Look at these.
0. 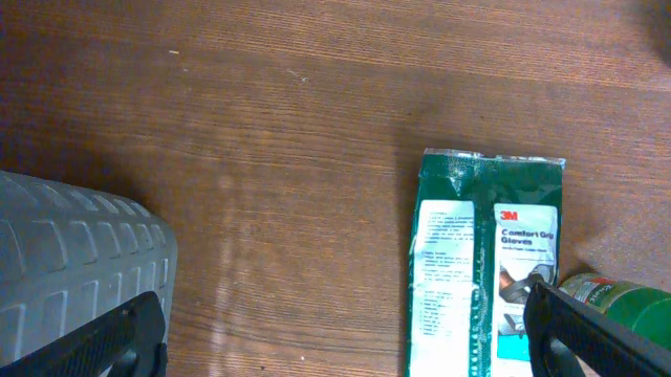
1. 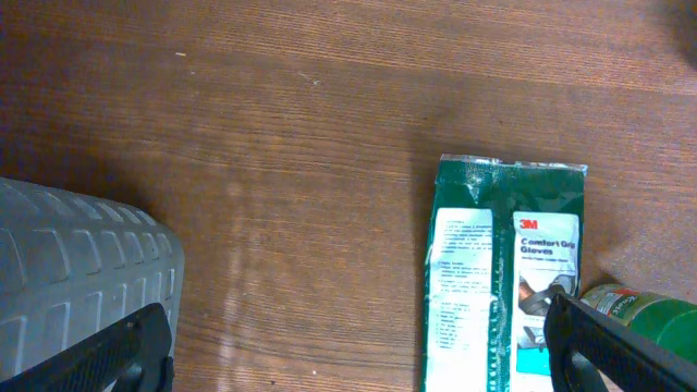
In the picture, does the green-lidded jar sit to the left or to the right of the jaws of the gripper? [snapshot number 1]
right
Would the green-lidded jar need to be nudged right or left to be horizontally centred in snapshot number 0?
left
